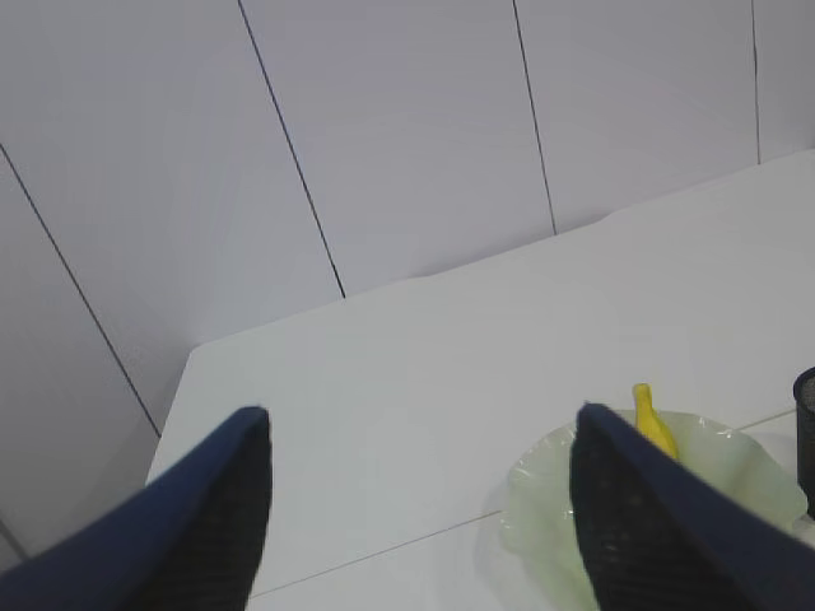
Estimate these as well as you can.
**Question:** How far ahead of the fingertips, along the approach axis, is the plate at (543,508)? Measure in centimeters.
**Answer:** Approximately 31.8 cm.

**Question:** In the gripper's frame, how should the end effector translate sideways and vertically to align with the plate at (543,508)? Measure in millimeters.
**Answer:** The gripper should go 107 mm right and 286 mm down.

